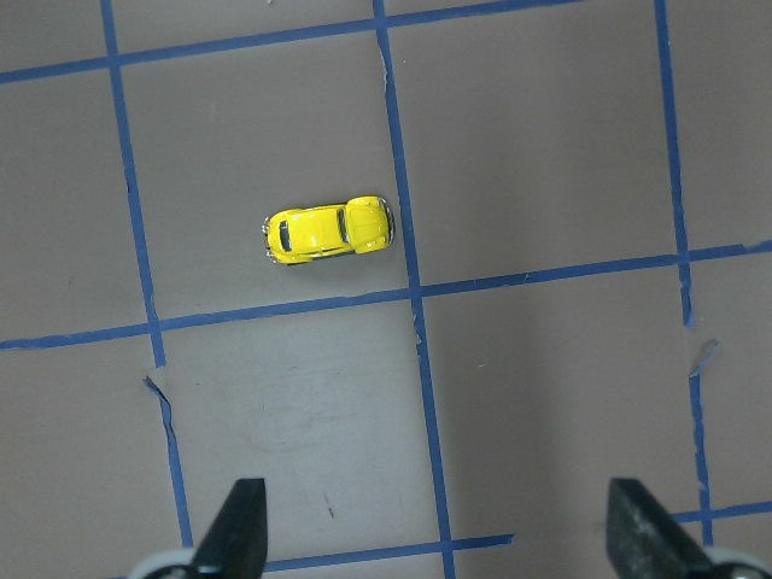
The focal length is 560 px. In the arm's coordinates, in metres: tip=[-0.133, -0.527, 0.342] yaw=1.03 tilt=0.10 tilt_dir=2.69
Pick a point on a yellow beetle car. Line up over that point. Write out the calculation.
Yellow beetle car: at (302, 235)
Spot straight below the gripper: (409, 347)
Error right in the image ≈ -0.088 m
Error up in the image ≈ 0.100 m
Image right, in the arm's axes = (cos(yaw), sin(yaw)) = (cos(1.03), sin(1.03)) = (0.515, 0.857)
Image up, in the arm's axes = (-sin(yaw), cos(yaw)) = (-0.857, 0.515)
Move = error right × image right + error up × image up = -0.088 × (0.515, 0.857) + 0.100 × (-0.857, 0.515) = (-0.131, -0.024) m
Goal = tip + move = (-0.133, -0.527) + (-0.131, -0.024) = (-0.264, -0.551) m
Distance to move = √((-0.131)² + (-0.024)²) = 0.133 m
Already lined up (within 0.02 m)? 0.133 ≥ 0.02, so no
